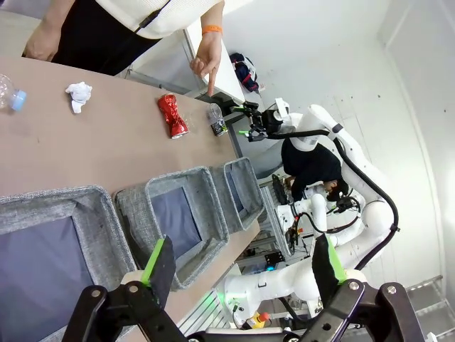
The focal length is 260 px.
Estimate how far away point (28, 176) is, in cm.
31.5
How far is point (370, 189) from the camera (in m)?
0.747
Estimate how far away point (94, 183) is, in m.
0.439
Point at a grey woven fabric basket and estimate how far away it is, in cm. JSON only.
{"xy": [139, 221], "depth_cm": 43.7}
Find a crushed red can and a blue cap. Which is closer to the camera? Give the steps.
Crushed red can: at (168, 101), depth ≈ 69.8 cm
Blue cap: at (21, 95), depth ≈ 29.2 cm
Depths: 29.2 < 69.8
Closer to the camera: blue cap
